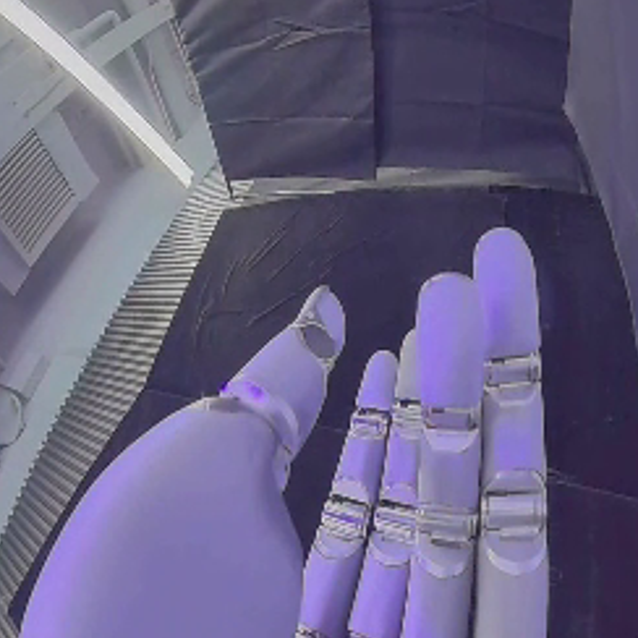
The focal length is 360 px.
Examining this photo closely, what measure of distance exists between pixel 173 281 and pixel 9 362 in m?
1.187

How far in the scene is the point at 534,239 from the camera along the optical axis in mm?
962

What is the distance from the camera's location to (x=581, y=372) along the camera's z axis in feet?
2.320

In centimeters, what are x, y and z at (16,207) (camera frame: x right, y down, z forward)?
(-170.8, -64.5, 162.0)

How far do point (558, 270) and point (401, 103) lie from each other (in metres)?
0.628

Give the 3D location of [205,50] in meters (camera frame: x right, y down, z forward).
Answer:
(-0.395, -0.842, 1.226)

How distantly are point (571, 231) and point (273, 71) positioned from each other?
103.7 cm

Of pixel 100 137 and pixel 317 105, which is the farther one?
pixel 100 137

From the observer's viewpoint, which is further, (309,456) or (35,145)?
(35,145)

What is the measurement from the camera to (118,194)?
7.305 ft

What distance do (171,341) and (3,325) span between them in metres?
1.354

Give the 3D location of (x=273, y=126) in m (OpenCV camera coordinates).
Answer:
(-0.165, -0.616, 1.370)

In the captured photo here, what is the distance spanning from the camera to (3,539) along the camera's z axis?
906 mm

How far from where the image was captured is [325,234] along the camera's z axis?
4.132ft

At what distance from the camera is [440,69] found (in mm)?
1003

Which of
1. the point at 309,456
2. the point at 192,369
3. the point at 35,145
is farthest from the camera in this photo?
the point at 35,145

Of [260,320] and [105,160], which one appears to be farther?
[105,160]

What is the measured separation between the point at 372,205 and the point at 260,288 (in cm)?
46.4

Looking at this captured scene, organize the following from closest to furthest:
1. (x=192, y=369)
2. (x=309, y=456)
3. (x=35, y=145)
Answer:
(x=309, y=456), (x=192, y=369), (x=35, y=145)

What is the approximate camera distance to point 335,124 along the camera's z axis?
4.127ft

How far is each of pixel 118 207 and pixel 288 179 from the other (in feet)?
4.407

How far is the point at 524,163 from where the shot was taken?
3.510ft

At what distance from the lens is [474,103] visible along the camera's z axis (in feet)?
3.373
